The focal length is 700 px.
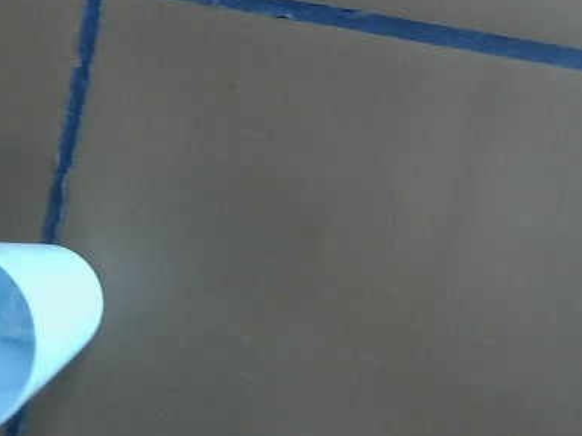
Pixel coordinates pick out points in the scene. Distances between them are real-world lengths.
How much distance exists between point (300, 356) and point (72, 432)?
0.405 feet

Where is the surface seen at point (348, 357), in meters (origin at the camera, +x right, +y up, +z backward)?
(0.028, -0.068, -0.347)

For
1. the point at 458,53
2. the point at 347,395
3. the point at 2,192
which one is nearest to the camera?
the point at 458,53

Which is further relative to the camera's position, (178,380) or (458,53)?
(178,380)

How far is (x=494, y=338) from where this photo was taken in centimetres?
33.4

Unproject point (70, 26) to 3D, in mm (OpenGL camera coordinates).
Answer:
(-112, 97, -358)

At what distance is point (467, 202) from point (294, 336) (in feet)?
0.350

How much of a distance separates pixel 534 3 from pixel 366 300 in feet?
0.534

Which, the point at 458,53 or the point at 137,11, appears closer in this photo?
the point at 458,53

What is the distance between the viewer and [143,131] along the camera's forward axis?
0.356 m

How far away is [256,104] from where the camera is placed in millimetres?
345

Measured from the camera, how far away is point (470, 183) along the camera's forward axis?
33.1 centimetres

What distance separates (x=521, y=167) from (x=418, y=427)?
0.440 ft

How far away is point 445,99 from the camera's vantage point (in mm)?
330

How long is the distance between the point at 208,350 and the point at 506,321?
14.6cm

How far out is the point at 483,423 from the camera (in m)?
0.338

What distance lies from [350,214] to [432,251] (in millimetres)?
43

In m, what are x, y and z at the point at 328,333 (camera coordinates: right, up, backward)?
(0.019, -0.056, -0.347)

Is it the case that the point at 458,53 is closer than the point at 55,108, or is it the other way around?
the point at 458,53

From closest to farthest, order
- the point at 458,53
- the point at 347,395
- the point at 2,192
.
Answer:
the point at 458,53 < the point at 347,395 < the point at 2,192

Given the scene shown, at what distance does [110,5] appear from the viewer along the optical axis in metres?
0.354

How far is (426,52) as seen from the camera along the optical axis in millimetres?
329

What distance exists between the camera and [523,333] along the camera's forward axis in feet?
1.087
